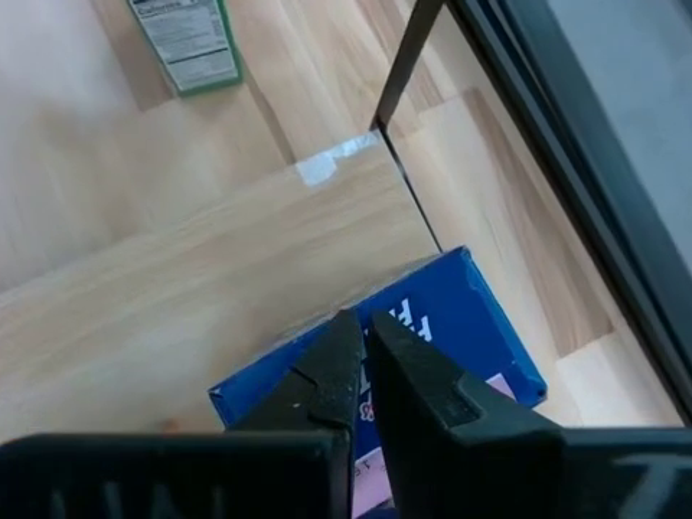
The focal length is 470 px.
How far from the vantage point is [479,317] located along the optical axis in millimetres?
112

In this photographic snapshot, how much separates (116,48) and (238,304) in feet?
0.61

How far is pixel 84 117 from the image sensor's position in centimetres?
27.7

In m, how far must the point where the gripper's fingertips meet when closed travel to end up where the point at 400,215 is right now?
0.14

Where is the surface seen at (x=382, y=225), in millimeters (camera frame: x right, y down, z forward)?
(18, -17, 239)

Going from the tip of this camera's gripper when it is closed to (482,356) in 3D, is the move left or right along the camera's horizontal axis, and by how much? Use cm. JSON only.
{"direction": "right", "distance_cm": 2.6}

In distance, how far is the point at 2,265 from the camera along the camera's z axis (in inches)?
10.31

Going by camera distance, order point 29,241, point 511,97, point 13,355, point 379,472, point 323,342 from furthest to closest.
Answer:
point 511,97 → point 29,241 → point 13,355 → point 379,472 → point 323,342

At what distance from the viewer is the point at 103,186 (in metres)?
0.27

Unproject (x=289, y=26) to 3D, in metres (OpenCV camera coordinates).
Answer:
(-0.036, -0.148, 0.295)

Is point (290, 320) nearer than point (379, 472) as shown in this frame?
No

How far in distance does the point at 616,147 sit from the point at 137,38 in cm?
30.4

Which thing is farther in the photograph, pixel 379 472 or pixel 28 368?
pixel 28 368

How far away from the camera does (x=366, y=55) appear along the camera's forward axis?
297 millimetres

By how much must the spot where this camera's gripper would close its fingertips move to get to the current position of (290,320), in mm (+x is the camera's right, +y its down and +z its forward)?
(-33, 12, 120)

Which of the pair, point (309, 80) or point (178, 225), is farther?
point (309, 80)

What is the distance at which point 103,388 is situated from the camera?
21.8 cm

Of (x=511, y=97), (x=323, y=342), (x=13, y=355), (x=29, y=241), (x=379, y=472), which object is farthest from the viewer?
(x=511, y=97)

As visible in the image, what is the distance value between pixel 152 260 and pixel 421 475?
0.634 ft

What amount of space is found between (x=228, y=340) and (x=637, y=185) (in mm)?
257

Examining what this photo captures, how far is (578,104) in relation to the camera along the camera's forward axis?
0.29 m

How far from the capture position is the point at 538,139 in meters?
0.29

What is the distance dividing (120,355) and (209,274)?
5.7 centimetres

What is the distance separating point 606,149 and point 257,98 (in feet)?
0.71

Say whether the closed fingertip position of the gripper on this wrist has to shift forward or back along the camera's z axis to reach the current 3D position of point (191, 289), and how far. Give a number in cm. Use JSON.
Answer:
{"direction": "forward", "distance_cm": 11.7}

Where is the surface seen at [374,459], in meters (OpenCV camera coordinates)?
(0.006, 0.045, 0.107)

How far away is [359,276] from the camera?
23.5 cm
